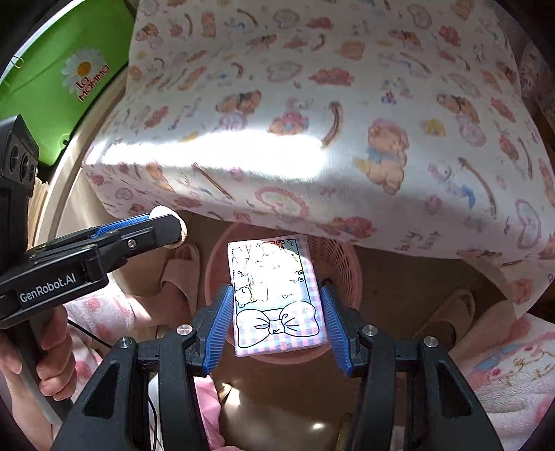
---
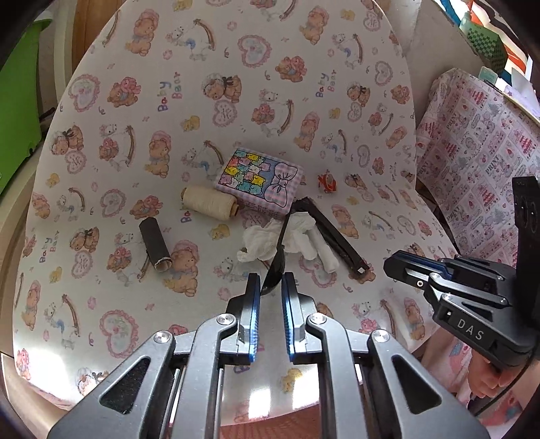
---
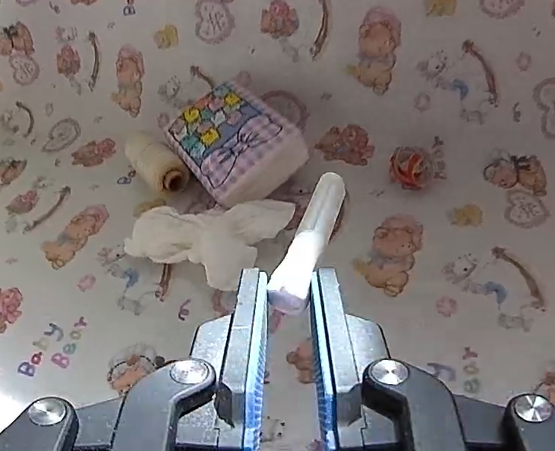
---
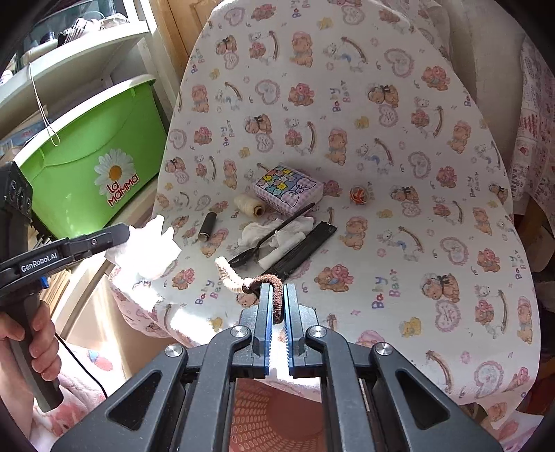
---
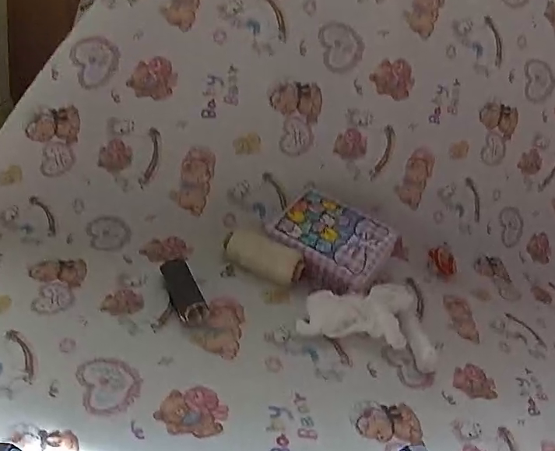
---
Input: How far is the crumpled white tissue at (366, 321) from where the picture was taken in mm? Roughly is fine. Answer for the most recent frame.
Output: 280 mm
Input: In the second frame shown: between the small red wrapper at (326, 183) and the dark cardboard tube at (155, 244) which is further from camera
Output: the small red wrapper
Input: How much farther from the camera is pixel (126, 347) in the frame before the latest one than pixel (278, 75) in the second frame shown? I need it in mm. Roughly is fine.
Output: 197 mm
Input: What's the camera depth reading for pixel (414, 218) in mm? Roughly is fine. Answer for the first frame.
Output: 101 mm
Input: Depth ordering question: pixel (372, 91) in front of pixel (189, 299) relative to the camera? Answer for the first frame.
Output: yes
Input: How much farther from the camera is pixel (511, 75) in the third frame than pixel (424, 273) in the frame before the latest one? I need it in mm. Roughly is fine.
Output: 74 mm
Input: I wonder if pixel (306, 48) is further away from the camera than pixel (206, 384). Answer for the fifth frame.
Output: yes
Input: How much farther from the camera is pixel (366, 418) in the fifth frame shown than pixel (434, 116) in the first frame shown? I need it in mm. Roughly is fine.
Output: 131 mm
